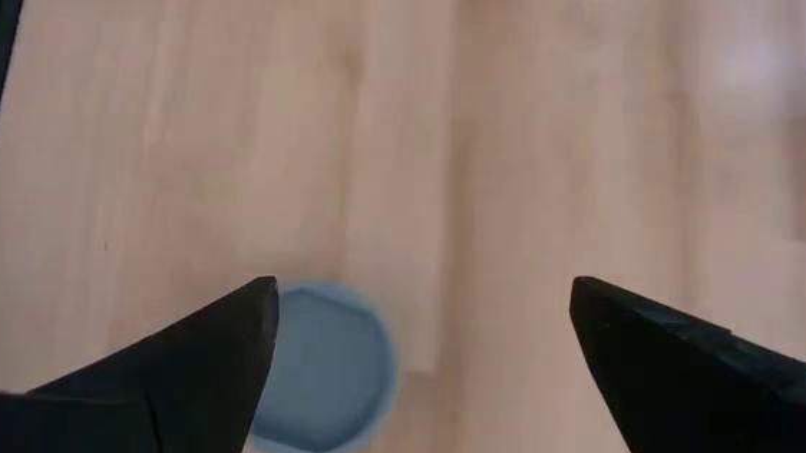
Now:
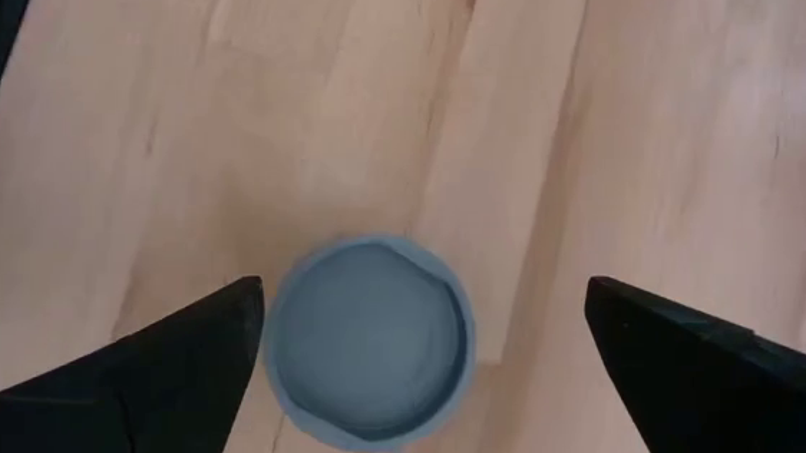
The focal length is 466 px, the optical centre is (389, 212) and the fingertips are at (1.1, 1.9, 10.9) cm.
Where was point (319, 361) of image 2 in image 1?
[271, 395]
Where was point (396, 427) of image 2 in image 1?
[340, 437]
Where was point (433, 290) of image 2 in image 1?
[355, 320]
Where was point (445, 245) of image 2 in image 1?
[370, 281]
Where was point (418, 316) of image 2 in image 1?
[346, 344]
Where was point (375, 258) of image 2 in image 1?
[303, 303]
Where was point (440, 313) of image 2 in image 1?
[363, 338]
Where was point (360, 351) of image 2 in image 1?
[304, 381]
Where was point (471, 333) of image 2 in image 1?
[389, 350]
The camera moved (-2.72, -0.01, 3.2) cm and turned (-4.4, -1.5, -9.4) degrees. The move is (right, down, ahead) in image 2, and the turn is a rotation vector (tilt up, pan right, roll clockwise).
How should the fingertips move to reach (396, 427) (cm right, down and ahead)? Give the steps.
In image 1: (340, 437)
Lens distortion: small
Corrected for the turn = (340, 437) rotated by (4.4, 1.5, 9.4) degrees = (322, 384)
Parallax in x = 322 - 396 = -74 px
Pixels from centre = 322 - 389 = -67 px
Depth = (focal length * move right - pixels from centre * move ahead) / parallax = (466 * (-2.72) - (-67) * 3.2) / (-74) = (-1267.52 - (-214.4)) / (-74) = -1053.12 / (-74) = 14.2 cm
Right of the camera = (x - centre x) * depth / focal length = (396 - 389) * 14.2 / 466 = 0.2 cm
Down from the camera = (y - centre y) * depth / focal length = (427 - 212) * 14.2 / 466 = 6.6 cm
From the fingertips = (right, down, depth) - fingertips = (0.2, 6.6, 14.2) - (1.1, 1.9, 10.9) = (-0.9, 4.7, 3.3) cm
Between the fingers? no
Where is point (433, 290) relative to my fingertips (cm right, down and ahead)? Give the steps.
In image 1: (355, 320)
Lens distortion: small
Corrected for the turn = (355, 320) rotated by (4.4, 1.5, 9.4) degrees = (354, 277)
Parallax in x = 354 - 433 = -79 px
Pixels from centre = 354 - 389 = -35 px
Depth = (focal length * move right - pixels from centre * move ahead) / parallax = (466 * (-2.72) - (-35) * 3.2) / (-79) = (-1267.52 - (-112)) / (-79) = -1155.52 / (-79) = 14.6 cm
Right of the camera = (x - centre x) * depth / focal length = (433 - 389) * 14.6 / 466 = 1.4 cm
Down from the camera = (y - centre y) * depth / focal length = (290 - 212) * 14.6 / 466 = 2.4 cm
From the fingertips = (right, down, depth) - fingertips = (1.4, 2.4, 14.6) - (1.1, 1.9, 10.9) = (0.3, 0.5, 3.7) cm
Between the fingers? no
